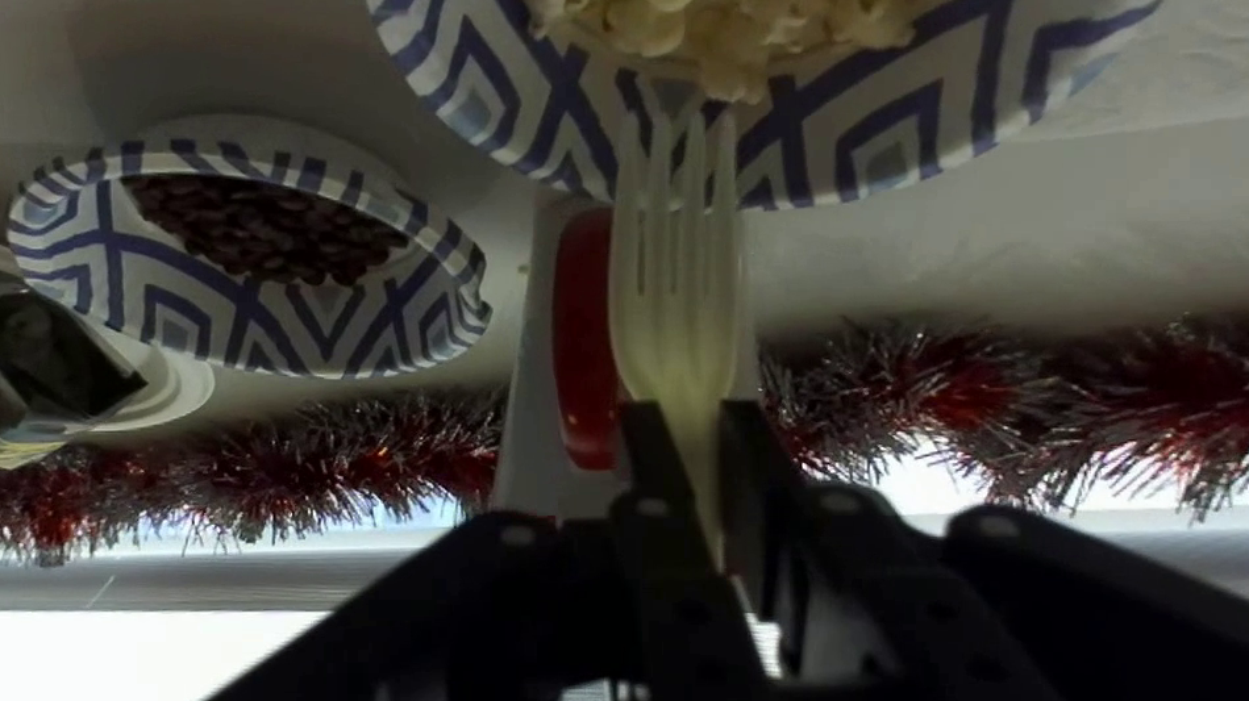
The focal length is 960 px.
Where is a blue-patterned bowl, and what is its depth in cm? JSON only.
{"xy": [390, 325], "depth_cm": 35.6}
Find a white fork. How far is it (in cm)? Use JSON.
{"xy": [677, 279], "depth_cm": 17.9}
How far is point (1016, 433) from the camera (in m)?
0.38
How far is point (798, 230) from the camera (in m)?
0.33
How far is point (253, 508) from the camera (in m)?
0.54
